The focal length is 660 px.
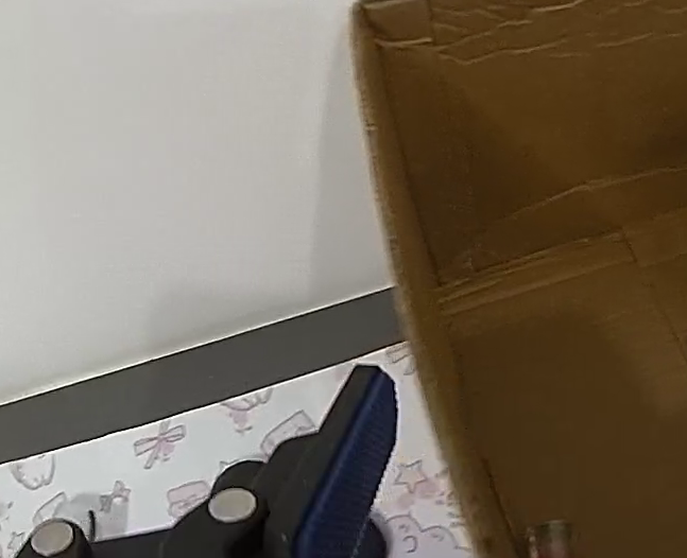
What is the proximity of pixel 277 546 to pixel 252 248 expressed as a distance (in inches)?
12.34

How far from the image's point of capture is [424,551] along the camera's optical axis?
0.340 m

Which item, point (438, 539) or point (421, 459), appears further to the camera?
point (421, 459)

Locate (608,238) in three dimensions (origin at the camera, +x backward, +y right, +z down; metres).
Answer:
(-0.395, 0.170, -0.025)

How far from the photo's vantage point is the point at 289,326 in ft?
1.461

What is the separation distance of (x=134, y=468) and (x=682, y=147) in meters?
0.410

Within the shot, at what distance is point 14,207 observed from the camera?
1.071 feet

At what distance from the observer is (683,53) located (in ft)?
0.945

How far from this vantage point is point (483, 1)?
0.260m

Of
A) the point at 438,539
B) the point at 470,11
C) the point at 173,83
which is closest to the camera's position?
the point at 470,11

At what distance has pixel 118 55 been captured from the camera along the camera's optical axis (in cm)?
26.9

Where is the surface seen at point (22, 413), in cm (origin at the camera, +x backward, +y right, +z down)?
(-46.3, -26.0, 10.7)

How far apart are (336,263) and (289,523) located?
0.331 m

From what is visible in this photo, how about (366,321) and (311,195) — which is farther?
(366,321)

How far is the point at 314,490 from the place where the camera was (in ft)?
0.301

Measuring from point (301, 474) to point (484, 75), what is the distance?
24.4 centimetres

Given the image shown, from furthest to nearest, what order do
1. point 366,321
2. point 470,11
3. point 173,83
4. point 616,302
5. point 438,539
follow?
point 366,321
point 616,302
point 438,539
point 173,83
point 470,11

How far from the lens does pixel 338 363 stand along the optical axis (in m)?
0.419

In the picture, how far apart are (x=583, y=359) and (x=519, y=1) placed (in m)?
0.206

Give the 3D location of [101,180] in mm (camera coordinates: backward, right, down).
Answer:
(-325, -130, -46)

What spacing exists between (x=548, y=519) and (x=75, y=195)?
29.9cm

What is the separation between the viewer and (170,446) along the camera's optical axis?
16.44 inches

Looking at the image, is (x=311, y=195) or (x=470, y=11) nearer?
(x=470, y=11)
